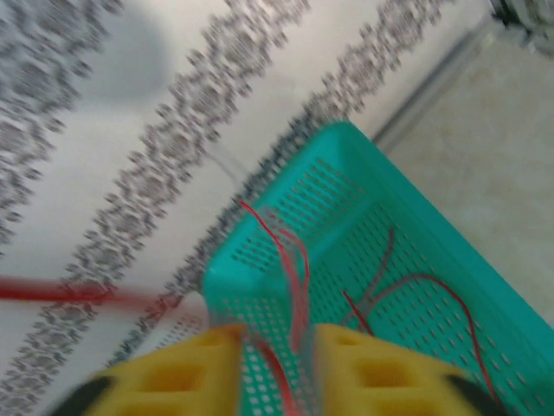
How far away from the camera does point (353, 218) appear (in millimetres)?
408

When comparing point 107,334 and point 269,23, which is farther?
point 107,334

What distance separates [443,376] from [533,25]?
0.44m

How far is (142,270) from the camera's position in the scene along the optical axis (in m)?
0.46

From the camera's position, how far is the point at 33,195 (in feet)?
1.12

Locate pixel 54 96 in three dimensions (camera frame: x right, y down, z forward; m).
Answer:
(-0.192, -0.099, 0.292)

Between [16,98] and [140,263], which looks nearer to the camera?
[16,98]

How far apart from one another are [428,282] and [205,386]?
0.31 meters

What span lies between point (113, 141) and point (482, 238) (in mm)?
361

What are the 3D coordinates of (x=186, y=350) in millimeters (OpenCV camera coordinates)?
(-20, 30, 74)

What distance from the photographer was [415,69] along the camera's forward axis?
0.40 meters

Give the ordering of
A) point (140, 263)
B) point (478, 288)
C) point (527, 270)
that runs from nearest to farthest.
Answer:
point (478, 288) → point (527, 270) → point (140, 263)

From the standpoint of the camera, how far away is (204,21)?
11.56 inches

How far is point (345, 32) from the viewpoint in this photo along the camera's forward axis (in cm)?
34.4

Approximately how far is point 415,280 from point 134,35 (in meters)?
0.34

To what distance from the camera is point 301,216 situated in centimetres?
40.4

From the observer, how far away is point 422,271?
0.33 metres
